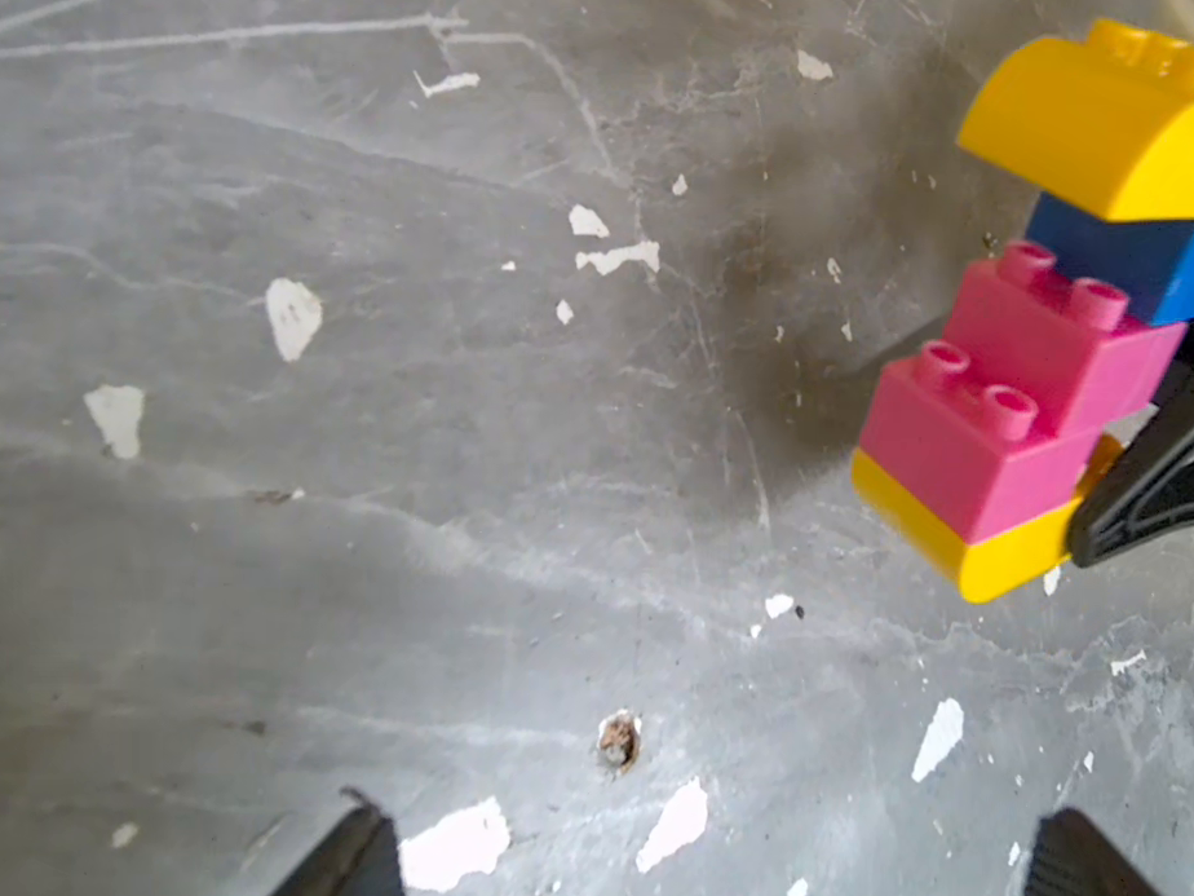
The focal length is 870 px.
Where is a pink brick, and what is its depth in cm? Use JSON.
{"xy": [1043, 329], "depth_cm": 16.2}
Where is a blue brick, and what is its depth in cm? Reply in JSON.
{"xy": [1180, 269], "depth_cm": 15.6}
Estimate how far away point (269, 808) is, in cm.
13.1
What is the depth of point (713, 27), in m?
0.230
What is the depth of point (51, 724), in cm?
11.7
